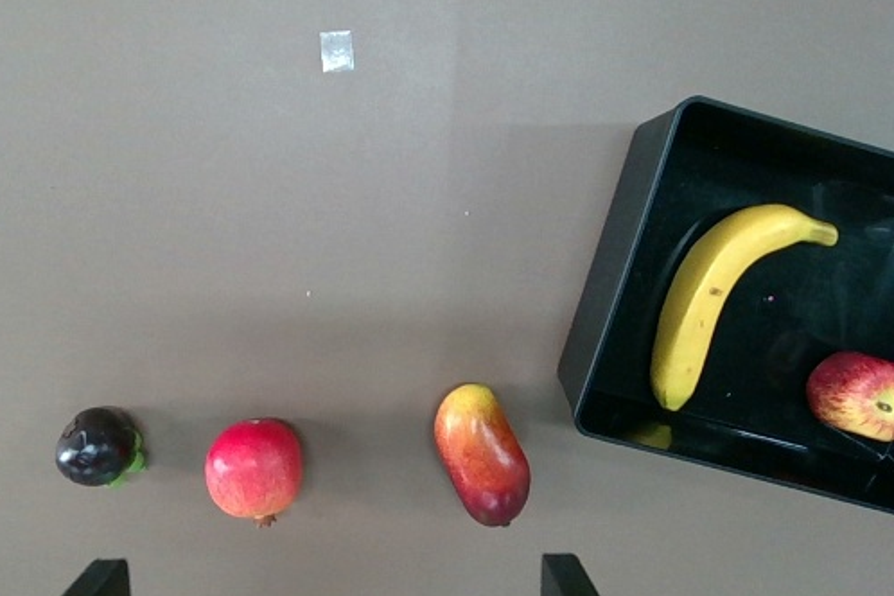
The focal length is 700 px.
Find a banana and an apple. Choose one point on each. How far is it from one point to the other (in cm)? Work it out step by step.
Banana: at (756, 230), depth: about 52.2 cm
Apple: at (864, 395), depth: about 52.4 cm
Gap in the image plane: about 15.0 cm
Depth gap = 52.4 - 52.2 = 0.2 cm
Distance = sqrt(gap in the image plane^2 + depth gap^2) = sqrt(15.0^2 + 0.2^2) = 15.0 cm
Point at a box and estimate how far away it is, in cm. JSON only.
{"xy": [871, 293], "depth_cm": 57.2}
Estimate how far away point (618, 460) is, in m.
0.60
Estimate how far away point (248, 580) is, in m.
0.63
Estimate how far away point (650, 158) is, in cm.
47.8
